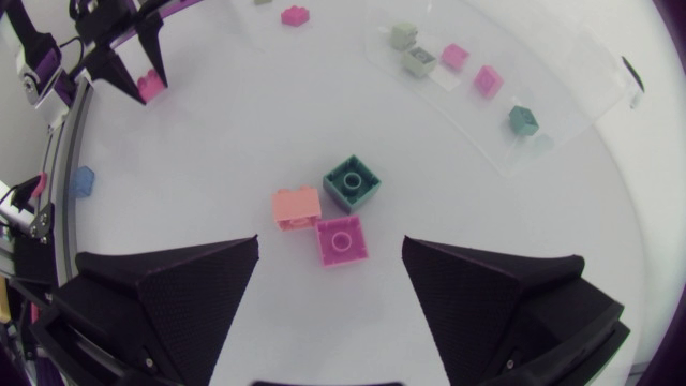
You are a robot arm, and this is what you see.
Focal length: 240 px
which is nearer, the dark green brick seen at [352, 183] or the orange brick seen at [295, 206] The orange brick
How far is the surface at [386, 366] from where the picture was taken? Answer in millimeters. Roughly 140 millimeters
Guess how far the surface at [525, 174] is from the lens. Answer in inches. Roughly 9 inches
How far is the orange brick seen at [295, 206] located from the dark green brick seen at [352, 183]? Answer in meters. Roughly 0.05 meters
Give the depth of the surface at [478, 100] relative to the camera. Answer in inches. Roughly 10 inches
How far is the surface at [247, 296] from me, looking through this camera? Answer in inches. Roughly 6 inches
